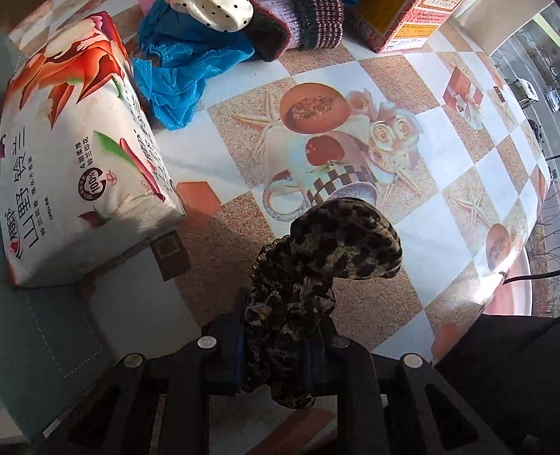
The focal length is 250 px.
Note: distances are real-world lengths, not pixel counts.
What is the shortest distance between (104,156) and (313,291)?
0.092 m

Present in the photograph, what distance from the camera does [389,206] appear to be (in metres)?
0.154

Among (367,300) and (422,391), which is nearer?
(422,391)

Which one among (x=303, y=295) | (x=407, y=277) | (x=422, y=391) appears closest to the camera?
(x=422, y=391)

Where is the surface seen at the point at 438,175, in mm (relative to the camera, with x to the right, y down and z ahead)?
(127, -42, 163)

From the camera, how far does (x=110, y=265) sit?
127 millimetres

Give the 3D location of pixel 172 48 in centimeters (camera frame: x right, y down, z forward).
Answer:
(-7.5, -12.9, 12.8)

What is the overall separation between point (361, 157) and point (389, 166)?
2.3 centimetres

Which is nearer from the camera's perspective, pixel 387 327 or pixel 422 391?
pixel 422 391

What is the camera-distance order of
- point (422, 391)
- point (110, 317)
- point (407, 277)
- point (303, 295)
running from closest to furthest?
1. point (422, 391)
2. point (303, 295)
3. point (110, 317)
4. point (407, 277)

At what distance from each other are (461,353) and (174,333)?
22.2 cm

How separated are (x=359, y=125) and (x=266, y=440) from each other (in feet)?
0.751

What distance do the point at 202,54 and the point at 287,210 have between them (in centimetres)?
12.9

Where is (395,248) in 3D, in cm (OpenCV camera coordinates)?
(4.0, 0.7, 7.8)

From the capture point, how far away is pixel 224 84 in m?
0.146

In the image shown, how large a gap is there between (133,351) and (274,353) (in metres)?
0.108

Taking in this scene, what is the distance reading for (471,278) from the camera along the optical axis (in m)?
0.155

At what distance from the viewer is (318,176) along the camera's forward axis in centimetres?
14.9

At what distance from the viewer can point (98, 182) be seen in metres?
0.070

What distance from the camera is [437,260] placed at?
0.153m

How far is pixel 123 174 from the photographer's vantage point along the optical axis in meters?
0.074

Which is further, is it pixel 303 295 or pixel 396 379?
pixel 303 295

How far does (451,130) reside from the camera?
0.566ft
